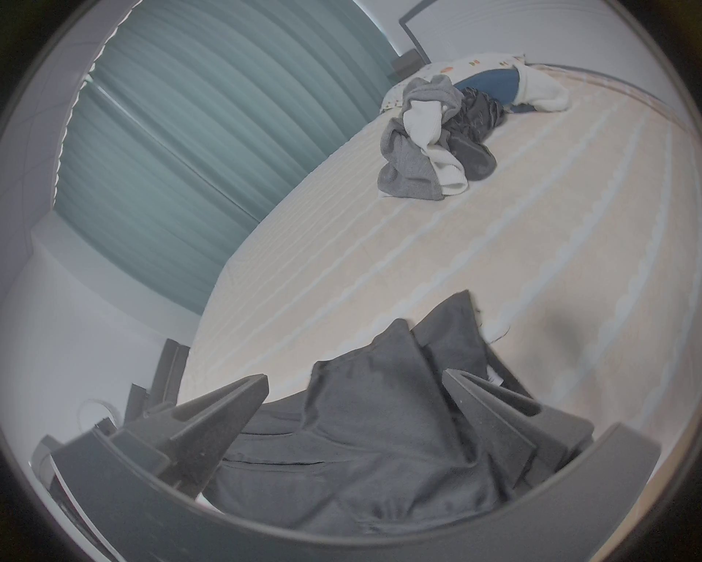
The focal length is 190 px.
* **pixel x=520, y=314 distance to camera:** 12.9 cm
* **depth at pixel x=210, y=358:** 57.0 cm
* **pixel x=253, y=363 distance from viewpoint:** 35.7 cm
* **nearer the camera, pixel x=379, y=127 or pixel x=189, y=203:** Pixel x=379, y=127
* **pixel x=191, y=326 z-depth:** 195.7 cm
